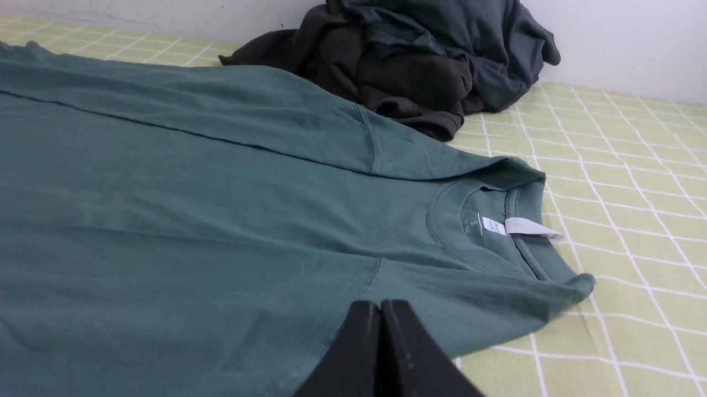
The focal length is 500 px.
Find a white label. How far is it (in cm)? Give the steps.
Location: (519, 225)
Endpoints: (505, 223), (564, 236)
Size in pixels = sqrt((564 - 505)^2 + (236 - 223)^2) = 60 px
True size: about 4.7 cm
Distance from the camera = focal length * true size / size in pixels = 500 * 4.7 / 60 = 39.2 cm
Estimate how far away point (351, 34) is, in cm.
58.4
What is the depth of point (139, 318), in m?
0.295
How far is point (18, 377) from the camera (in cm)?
25.6
